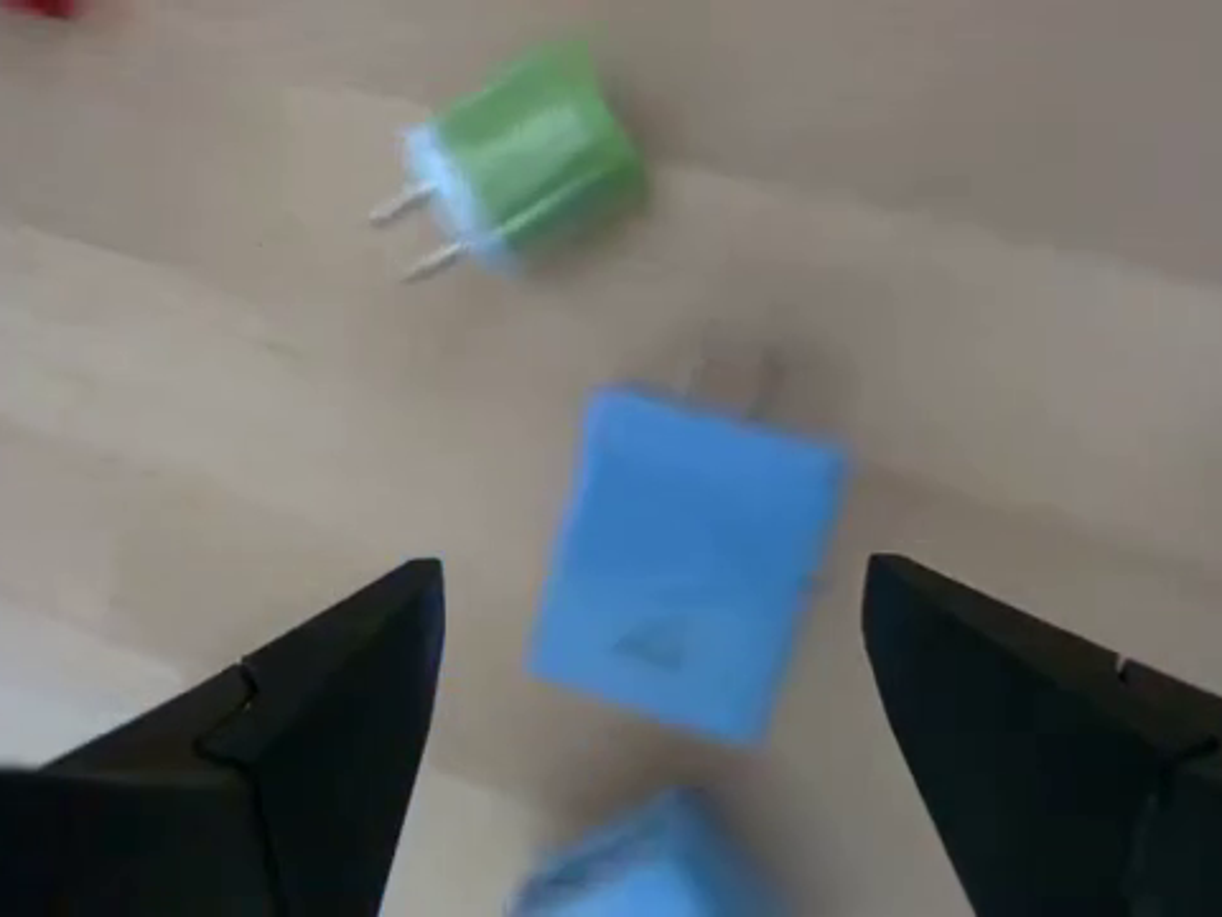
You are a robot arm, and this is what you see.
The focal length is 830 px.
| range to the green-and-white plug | 140 mm |
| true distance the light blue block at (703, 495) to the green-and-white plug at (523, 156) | 65 mm |
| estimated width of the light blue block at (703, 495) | 43 mm |
